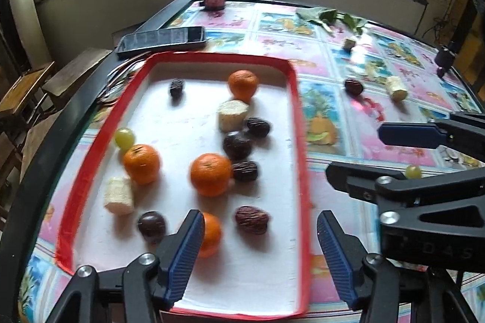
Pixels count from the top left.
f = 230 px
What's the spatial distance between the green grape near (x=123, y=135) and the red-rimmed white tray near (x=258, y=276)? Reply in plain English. Straight line: 18.2 cm.
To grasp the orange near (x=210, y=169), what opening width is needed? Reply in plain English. It's about 3.3 cm across.
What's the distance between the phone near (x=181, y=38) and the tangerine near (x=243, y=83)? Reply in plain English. About 20.4 cm apart.
